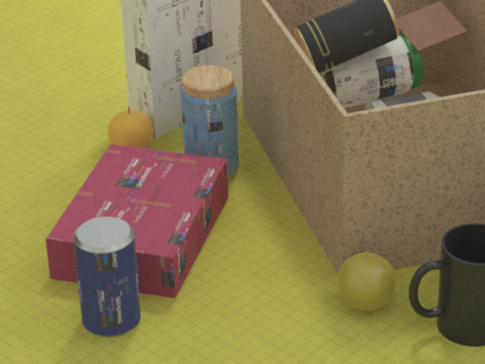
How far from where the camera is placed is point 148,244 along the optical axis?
167.9 centimetres

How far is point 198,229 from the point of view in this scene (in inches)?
68.71

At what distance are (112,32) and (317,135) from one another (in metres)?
0.648

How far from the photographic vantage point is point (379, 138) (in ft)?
5.311

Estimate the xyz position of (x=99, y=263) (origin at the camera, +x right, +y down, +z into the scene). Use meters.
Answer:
(-0.153, 0.087, 1.573)

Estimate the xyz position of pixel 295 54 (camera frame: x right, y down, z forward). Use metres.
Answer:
(0.063, -0.150, 1.728)

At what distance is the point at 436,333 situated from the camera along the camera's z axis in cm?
162.5

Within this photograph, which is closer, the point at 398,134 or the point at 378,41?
the point at 398,134

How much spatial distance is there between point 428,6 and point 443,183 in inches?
14.51

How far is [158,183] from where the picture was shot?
178.7cm

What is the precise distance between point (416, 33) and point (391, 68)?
63 millimetres

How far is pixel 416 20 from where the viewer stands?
194.5cm

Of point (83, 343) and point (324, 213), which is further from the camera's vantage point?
point (324, 213)

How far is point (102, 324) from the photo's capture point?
1.618 metres

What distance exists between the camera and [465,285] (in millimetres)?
1563

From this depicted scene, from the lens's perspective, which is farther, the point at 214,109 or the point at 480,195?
the point at 214,109

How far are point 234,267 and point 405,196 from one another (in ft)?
0.725

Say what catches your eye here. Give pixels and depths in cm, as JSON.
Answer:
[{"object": "box", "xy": [155, 208], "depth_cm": 174.0}, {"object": "mug", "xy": [458, 286], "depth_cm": 156.8}]
